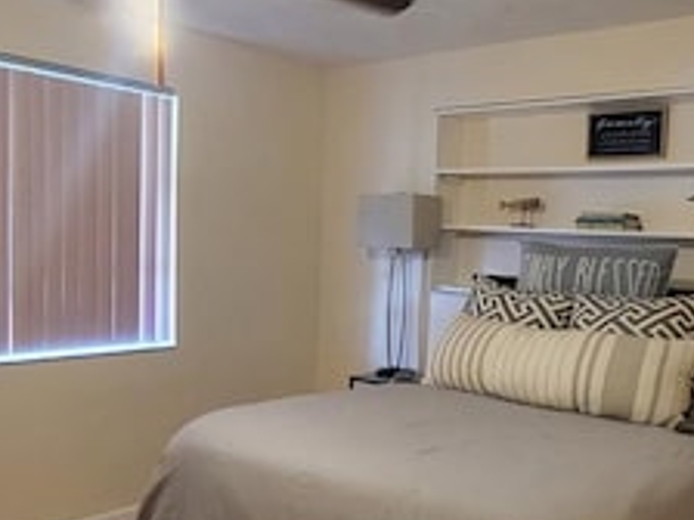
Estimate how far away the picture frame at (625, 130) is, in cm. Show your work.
Opposite edges: (586, 134), (664, 132)
Actual size: about 32.3 cm
Size in pixels = sqrt((664 - 586)^2 + (134 - 132)^2) = 78 px
Focal length: about 810 px
Distance = focal length * actual size / size in pixels = 810 * 32.3 / 78 = 335.4 cm
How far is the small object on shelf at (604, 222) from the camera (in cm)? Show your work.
Opposite edges: (573, 220), (642, 222)
Actual size: about 28.9 cm
Size in pixels = sqrt((642 - 573)^2 + (222 - 220)^2) = 69 px
Distance = focal length * actual size / size in pixels = 810 * 28.9 / 69 = 339.3 cm
